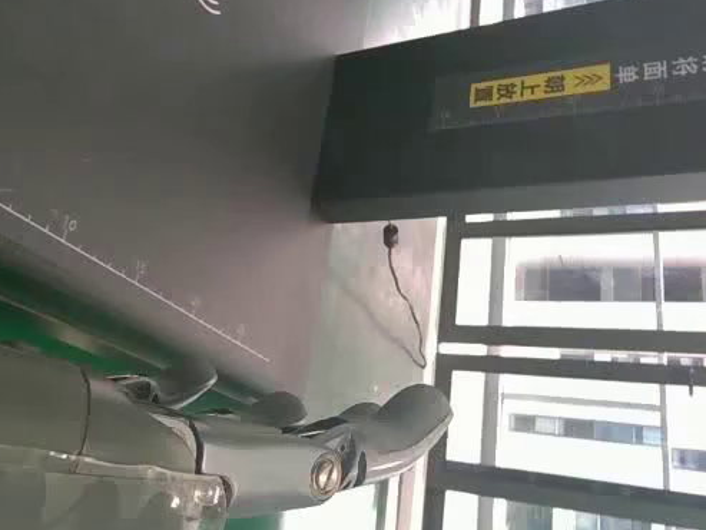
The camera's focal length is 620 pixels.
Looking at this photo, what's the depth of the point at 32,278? 25.8cm
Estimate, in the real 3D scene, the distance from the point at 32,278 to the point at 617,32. 40.4cm
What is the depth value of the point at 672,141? 39.6cm
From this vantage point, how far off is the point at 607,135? 41.5cm
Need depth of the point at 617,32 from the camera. 43.9cm
